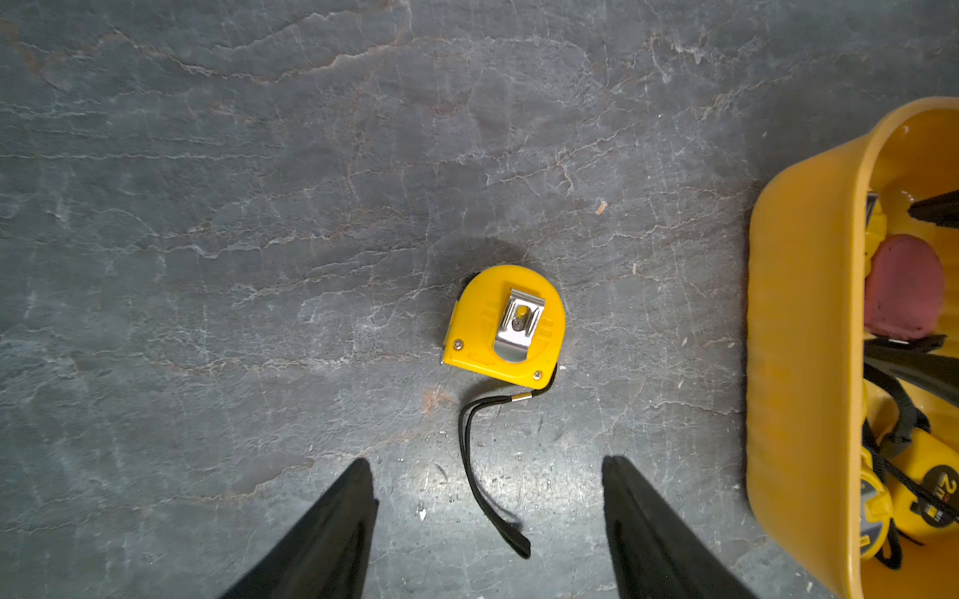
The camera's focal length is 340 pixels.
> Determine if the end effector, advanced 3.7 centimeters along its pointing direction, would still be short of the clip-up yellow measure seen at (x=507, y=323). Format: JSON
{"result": true}
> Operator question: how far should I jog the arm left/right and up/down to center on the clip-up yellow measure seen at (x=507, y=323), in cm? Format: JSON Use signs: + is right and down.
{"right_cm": 1.2, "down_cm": -0.1}
